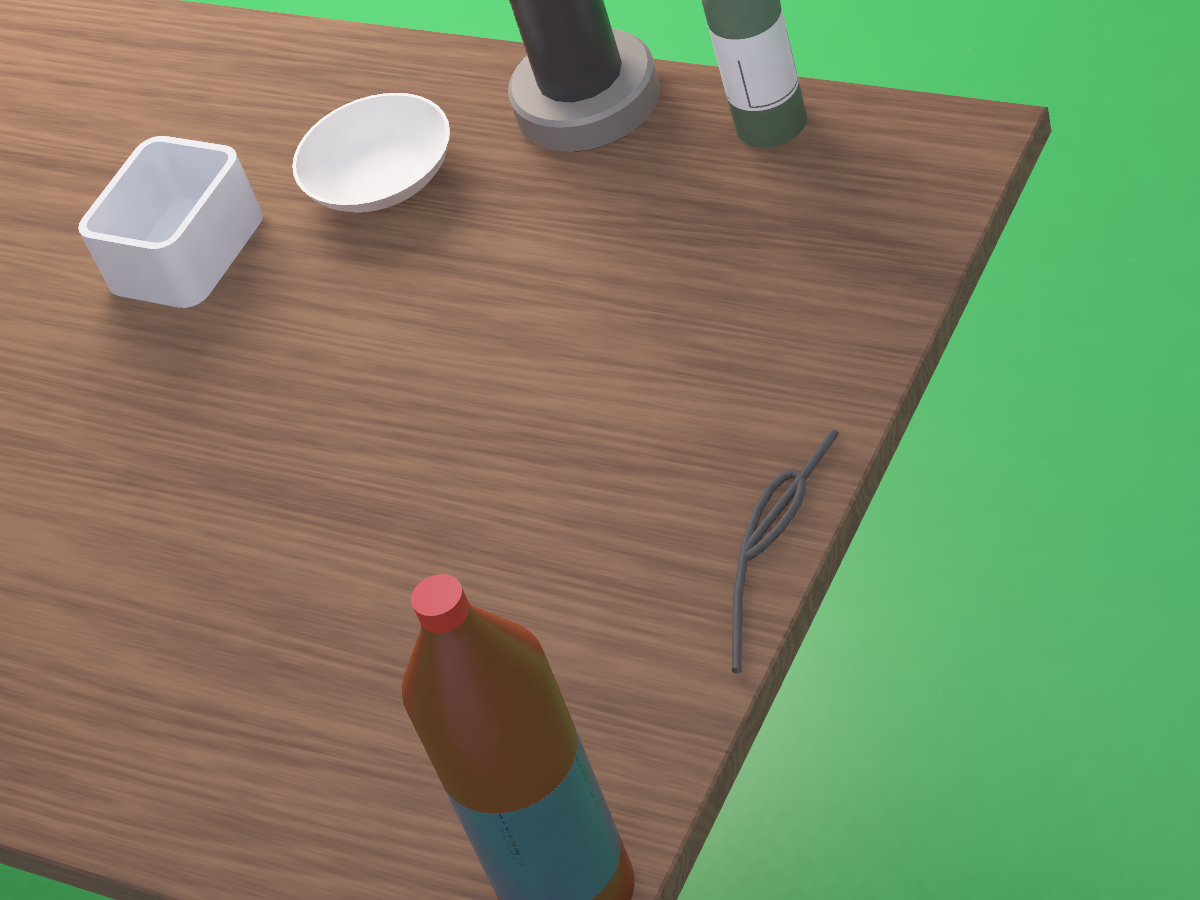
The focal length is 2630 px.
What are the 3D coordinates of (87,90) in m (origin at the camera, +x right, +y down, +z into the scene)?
(-0.472, -0.331, 2.422)

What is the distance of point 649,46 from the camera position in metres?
3.29

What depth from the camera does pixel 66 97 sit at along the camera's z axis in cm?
242.3

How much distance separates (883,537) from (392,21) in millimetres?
1159

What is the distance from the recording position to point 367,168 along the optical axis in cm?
224.5

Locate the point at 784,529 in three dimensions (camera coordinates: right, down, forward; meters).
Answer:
(0.131, 0.057, 1.868)

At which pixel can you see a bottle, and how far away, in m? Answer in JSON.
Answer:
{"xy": [509, 753], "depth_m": 1.531}

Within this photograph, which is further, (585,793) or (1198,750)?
(1198,750)

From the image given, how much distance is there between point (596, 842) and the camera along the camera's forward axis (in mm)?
1632

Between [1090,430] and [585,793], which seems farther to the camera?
[1090,430]

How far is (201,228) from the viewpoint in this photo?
2164 millimetres

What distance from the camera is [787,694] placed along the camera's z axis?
8.431ft

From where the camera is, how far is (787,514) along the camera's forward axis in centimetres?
187.1

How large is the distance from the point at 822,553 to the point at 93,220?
2.365 ft

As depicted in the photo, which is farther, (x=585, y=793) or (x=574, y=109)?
(x=574, y=109)

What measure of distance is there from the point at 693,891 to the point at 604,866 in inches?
32.04

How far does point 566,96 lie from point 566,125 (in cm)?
2.7

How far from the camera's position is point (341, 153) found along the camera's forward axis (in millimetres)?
2258
